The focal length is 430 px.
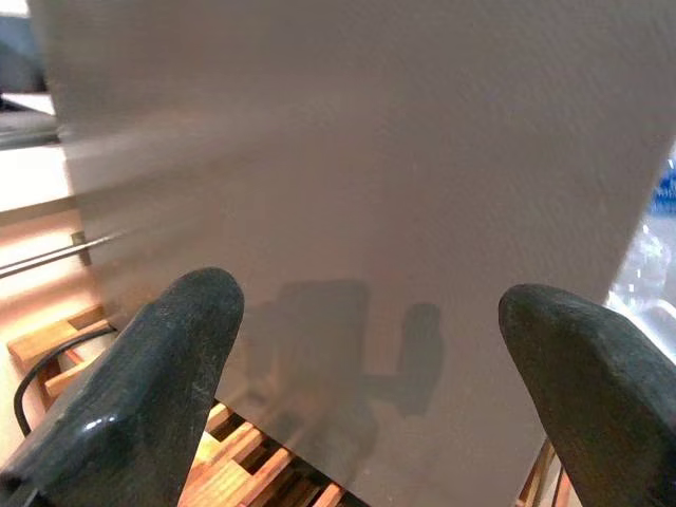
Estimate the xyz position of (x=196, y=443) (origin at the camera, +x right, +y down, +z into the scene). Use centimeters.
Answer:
(-2.5, 3.3, 7.5)

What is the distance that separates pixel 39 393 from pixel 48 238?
0.474 ft

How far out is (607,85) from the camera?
4.56 inches

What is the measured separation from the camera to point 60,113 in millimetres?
314

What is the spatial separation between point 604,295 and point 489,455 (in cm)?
9.8

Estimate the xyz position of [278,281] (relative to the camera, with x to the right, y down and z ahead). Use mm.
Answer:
(-35, 14, 237)

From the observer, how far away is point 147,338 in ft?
0.22

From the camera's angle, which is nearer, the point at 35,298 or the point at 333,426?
the point at 333,426

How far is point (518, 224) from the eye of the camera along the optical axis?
0.480 ft

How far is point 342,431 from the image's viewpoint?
0.850 feet

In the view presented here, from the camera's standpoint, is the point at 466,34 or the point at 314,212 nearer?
the point at 466,34

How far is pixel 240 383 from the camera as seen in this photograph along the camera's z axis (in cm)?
31.4

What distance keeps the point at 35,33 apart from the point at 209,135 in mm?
177

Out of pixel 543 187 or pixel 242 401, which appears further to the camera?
pixel 242 401

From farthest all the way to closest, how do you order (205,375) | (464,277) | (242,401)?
(242,401)
(464,277)
(205,375)

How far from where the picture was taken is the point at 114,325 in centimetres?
42.0

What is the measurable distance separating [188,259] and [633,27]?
0.840 ft

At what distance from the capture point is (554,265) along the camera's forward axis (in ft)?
0.47

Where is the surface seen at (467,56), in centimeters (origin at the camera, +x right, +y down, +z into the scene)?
(3.9, -6.3, 13.4)

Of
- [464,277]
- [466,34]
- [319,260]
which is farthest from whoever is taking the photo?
[319,260]

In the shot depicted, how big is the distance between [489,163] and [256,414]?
0.26 m

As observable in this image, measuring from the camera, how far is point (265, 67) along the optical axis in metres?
0.18

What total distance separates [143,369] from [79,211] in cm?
36.3
